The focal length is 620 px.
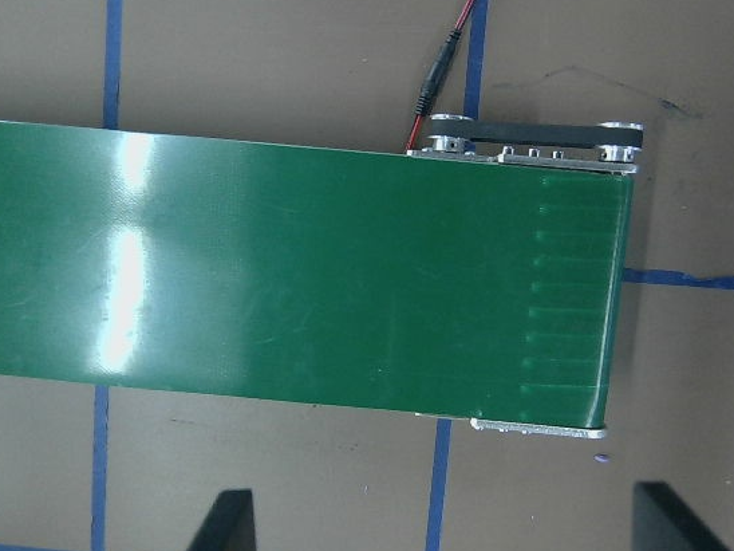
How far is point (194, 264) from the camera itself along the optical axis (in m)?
0.37

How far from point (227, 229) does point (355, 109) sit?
0.405 ft

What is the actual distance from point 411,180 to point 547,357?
13.1cm

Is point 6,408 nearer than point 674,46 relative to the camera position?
No

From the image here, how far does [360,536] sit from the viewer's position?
0.45 metres

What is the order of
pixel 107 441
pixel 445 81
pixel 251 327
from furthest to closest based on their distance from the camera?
1. pixel 107 441
2. pixel 445 81
3. pixel 251 327

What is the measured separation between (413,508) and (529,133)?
27.4cm

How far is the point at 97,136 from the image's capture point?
0.36 meters

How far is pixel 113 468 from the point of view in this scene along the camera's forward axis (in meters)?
0.46

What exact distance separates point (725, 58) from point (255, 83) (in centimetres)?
31.4

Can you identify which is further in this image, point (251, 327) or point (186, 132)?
point (186, 132)

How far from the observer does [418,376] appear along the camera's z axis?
1.206 feet

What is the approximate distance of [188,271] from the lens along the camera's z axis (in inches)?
14.64

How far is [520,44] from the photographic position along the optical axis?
1.330 feet

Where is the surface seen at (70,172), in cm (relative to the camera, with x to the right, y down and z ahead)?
(-17.3, -6.0, 36.9)

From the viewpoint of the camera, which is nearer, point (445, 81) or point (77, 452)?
point (445, 81)

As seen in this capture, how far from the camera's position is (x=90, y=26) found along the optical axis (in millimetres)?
422

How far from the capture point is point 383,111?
416 millimetres

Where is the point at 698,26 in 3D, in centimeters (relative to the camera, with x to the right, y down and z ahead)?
(21.9, -16.5, 39.7)

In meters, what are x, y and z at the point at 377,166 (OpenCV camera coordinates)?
(0.006, -0.063, 0.356)

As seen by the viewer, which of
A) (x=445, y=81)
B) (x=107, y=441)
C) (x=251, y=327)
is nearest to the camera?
(x=251, y=327)

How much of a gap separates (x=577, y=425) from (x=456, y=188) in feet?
0.52

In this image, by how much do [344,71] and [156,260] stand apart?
0.570ft
